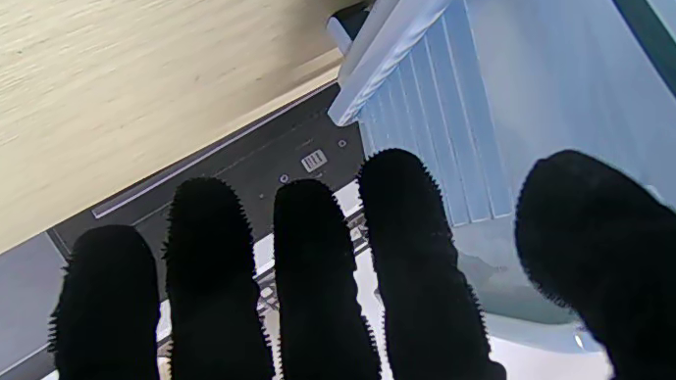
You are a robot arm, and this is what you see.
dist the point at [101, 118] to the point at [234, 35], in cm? 9.2 cm
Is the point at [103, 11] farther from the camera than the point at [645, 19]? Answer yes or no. Yes
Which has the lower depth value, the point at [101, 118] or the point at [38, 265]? The point at [101, 118]
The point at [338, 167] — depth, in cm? 59.2 cm
